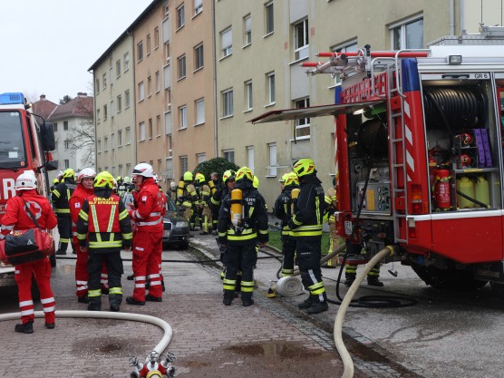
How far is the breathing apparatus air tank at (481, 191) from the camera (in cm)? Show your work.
Opposite edges: (482, 176), (483, 203)
Physical size: about 32.1 cm
Apparent size = sqrt((483 - 482)^2 + (203 - 176)^2) = 27 px
Focal length: about 620 px
Distance = focal length * physical size / apparent size = 620 * 32.1 / 27 = 737.1 cm
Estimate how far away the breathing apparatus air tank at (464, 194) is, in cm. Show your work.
Opposite edges: (463, 176), (465, 208)
Physical size: about 37.5 cm
Apparent size = sqrt((465 - 463)^2 + (208 - 176)^2) = 32 px
Distance = focal length * physical size / apparent size = 620 * 37.5 / 32 = 726.6 cm
